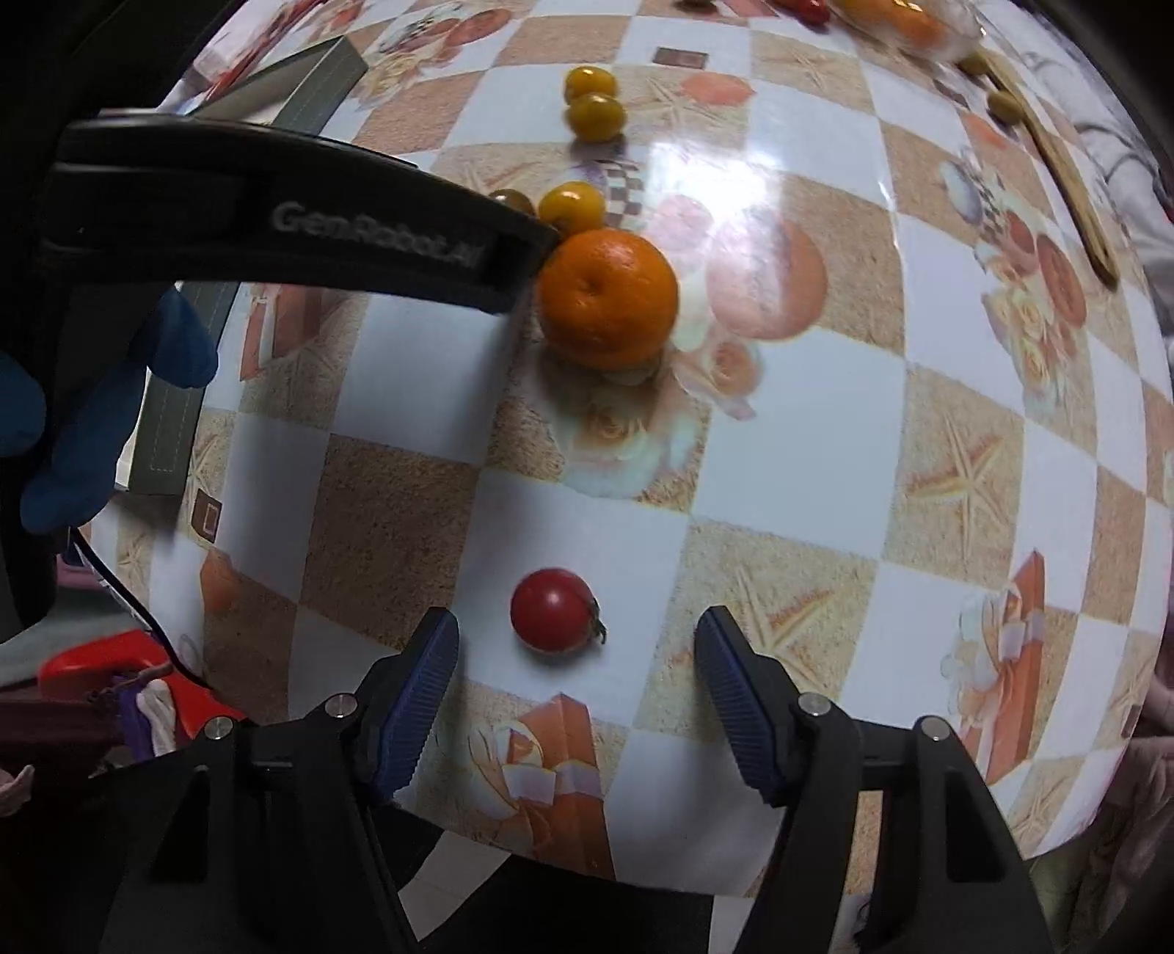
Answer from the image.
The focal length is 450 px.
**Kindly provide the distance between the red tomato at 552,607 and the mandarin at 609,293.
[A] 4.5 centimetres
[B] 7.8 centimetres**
[B] 7.8 centimetres

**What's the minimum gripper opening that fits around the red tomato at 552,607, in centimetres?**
2.2 centimetres

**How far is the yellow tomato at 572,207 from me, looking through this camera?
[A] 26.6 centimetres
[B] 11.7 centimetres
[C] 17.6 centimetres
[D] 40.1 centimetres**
[B] 11.7 centimetres

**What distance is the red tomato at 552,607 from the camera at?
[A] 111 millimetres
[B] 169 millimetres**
[A] 111 millimetres

